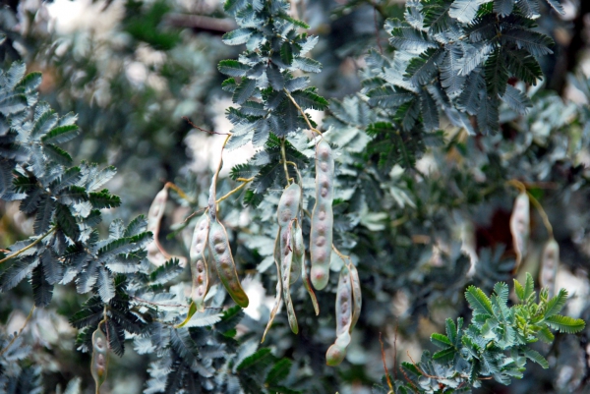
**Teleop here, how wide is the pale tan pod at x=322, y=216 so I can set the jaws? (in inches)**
0.4

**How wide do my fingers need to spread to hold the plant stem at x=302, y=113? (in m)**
0.002

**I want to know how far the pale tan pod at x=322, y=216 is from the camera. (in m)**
0.410

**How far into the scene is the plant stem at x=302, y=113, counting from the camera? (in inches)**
16.4

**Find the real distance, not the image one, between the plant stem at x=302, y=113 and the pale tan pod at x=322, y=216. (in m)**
0.051

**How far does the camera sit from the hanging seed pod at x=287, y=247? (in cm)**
40.4

